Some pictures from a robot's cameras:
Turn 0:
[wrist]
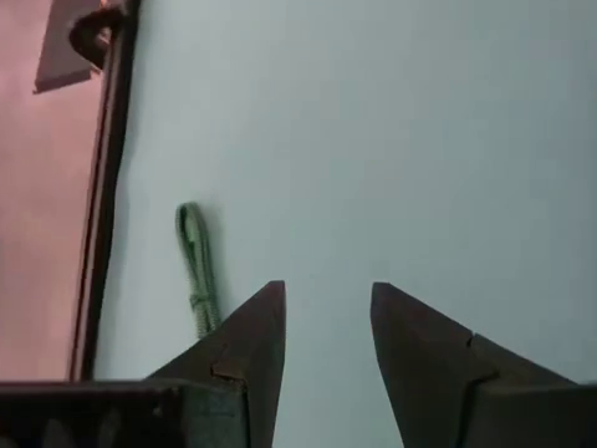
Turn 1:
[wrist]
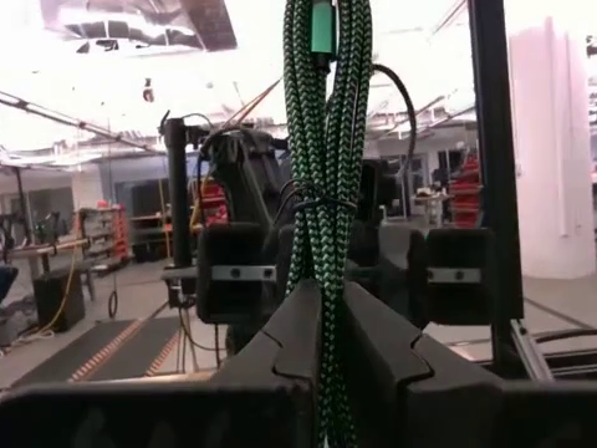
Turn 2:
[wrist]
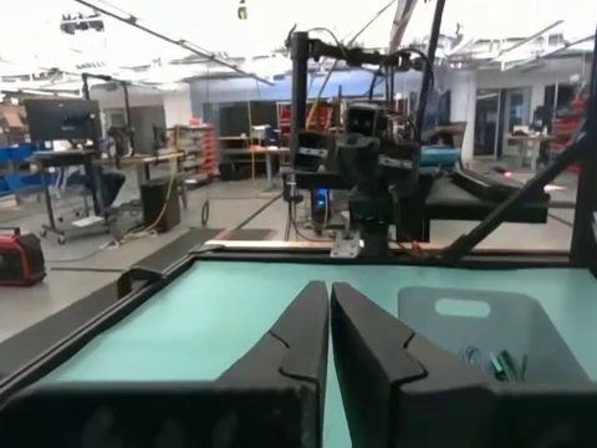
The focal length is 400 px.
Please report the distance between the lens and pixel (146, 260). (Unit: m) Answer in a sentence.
Pixel (146, 260) has a depth from the camera of 2.754 m.
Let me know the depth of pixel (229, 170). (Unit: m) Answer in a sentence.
From the lens, pixel (229, 170) is about 4.836 m away.
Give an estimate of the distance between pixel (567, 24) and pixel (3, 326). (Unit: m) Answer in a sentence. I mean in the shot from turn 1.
The estimated distance from pixel (3, 326) to pixel (567, 24) is 5.786 m.
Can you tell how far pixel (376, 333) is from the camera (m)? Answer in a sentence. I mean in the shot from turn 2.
The distance between the lens and pixel (376, 333) is 0.075 m.
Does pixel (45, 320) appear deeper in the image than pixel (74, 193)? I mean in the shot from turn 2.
Nope.
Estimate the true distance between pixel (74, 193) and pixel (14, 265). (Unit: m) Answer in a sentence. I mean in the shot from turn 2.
Measured point to point, pixel (74, 193) and pixel (14, 265) are 1.527 m apart.
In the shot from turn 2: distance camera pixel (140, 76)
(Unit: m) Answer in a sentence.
Pixel (140, 76) lies at roughly 4.690 m from the camera.
